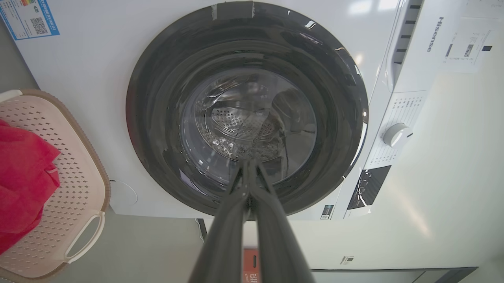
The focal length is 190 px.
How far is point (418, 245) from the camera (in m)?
0.82
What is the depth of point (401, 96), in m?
0.40
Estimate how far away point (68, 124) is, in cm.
37.2
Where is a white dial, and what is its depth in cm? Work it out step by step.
Position in the image: (397, 134)
Endpoints: (389, 145), (405, 124)
Size in pixels = sqrt((405 - 389)**2 + (145 - 124)**2) = 26 px
True size ~ 5.7 cm
Distance = focal length * true size / size in pixels = 190 * 5.7 / 26 = 41.7 cm
